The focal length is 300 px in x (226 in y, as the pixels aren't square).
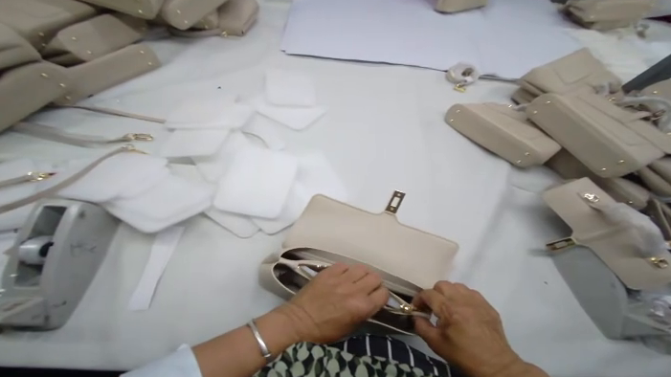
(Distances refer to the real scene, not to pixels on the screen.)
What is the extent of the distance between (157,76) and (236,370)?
0.804m

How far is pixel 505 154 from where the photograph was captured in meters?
0.669

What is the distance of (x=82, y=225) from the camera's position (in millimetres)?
442

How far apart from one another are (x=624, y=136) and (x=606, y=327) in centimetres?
45.5

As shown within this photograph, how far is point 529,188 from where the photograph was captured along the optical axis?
653mm

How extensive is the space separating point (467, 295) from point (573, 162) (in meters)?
0.609

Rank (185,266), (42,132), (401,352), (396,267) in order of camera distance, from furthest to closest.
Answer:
1. (42,132)
2. (185,266)
3. (396,267)
4. (401,352)

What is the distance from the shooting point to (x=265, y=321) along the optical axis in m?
0.306

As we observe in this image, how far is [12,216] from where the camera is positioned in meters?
0.418

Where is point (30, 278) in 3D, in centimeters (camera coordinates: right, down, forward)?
(-40.8, 15.9, 41.0)

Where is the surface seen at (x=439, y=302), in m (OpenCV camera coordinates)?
(0.115, 0.167, 0.339)

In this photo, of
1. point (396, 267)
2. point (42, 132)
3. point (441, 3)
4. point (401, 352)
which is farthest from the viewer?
point (441, 3)

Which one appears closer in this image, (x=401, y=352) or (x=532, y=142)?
(x=401, y=352)

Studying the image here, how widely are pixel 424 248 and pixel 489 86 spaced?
0.731 m

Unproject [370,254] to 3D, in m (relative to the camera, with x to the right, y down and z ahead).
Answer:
(0.049, 0.119, 0.416)

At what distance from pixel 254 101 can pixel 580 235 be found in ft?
2.417

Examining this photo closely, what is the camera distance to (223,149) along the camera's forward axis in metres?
0.576

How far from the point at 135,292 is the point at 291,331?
30.6 centimetres

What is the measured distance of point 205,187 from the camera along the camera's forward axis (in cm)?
51.8

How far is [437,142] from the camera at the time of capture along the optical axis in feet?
2.261

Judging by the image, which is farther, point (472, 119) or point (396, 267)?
point (472, 119)

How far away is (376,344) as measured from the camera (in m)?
0.336

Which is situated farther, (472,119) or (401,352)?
(472,119)
